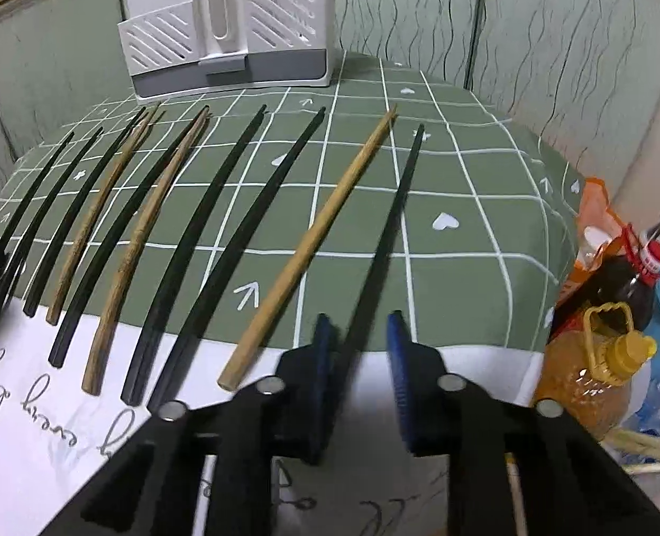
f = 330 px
1. How distant is the wooden chopstick at [318, 237] from the point at [348, 113]?
~146 millimeters
2. What's the camera's distance to the wooden chopstick at [318, 237]?
~163 millimeters
3. Tell me how far it is between the point at [284, 134] and the point at [380, 72].
~192 millimeters
4. Tell me the distance from the camera to the point at [93, 271].
~153 millimeters
5. What's the camera depth reading for the point at [348, 113]?
~252 millimeters
